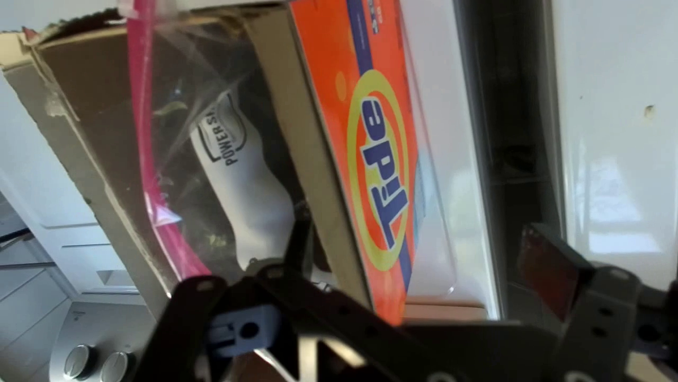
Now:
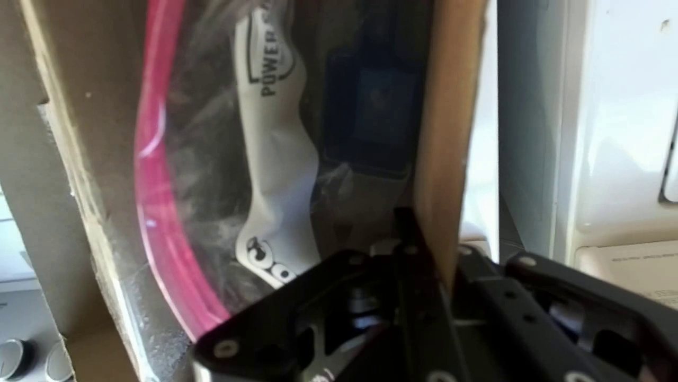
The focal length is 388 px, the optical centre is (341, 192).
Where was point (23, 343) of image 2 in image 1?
[90, 349]
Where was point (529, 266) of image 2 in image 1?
on the gripper
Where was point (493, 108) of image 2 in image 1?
[474, 182]
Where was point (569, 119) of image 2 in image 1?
[558, 196]
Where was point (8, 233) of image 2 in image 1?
[87, 254]
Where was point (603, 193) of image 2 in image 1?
hidden
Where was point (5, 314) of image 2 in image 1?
[81, 320]
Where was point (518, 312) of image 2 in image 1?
on the gripper
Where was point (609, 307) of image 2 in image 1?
on the gripper
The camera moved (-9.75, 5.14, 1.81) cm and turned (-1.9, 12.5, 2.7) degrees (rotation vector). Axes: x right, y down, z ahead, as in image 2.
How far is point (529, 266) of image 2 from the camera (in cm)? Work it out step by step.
Match in image 1: it moves with the camera, so can't triangulate
Depth ≈ 11.6 cm
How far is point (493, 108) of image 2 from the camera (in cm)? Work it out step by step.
Match in image 1: (474, 182)
Lens distortion: small
With the camera's turn undone = (474, 182) rotated by (1.9, -12.5, -2.7) degrees = (384, 166)
Disparity in x = 384 - 493 = -109 px
Pixels from centre = 384 - 341 = 43 px
Depth = (focal length × move right - pixels from centre × move ahead) / disparity = (388 × (-9.75) - 43 × 1.81) / (-109) = (-3783 - 77.83) / (-109) = -3860.83 / (-109) = 35.4 cm
